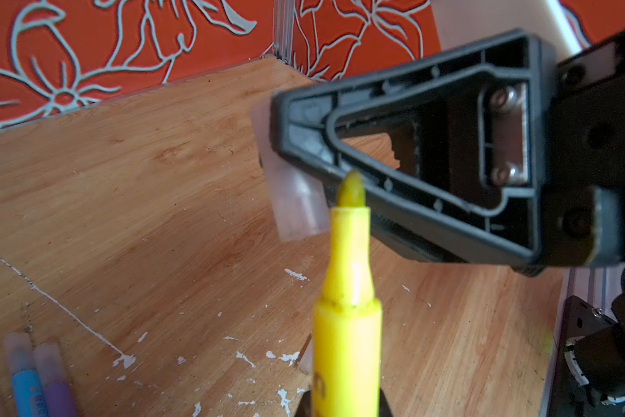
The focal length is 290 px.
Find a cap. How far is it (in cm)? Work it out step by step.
Location: (46, 353)
Endpoints: (43, 343), (54, 382)
Span in the image = sqrt((54 - 43)**2 + (382 - 343)**2) = 41 px
True span ~ 3.4 cm
Depth = focal length * true span / span in the image = 290 * 3.4 / 41 = 24.0 cm
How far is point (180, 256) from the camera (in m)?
0.326
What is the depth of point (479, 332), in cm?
34.8
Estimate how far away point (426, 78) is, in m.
0.084
